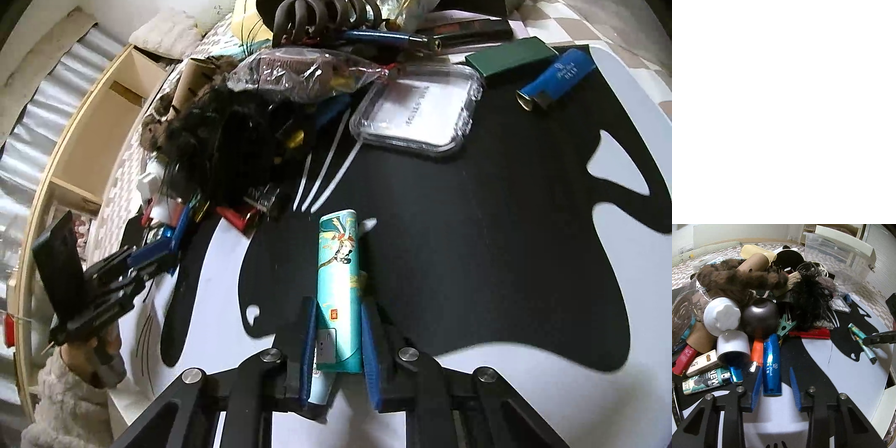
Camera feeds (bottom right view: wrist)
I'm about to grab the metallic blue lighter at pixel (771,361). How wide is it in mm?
21

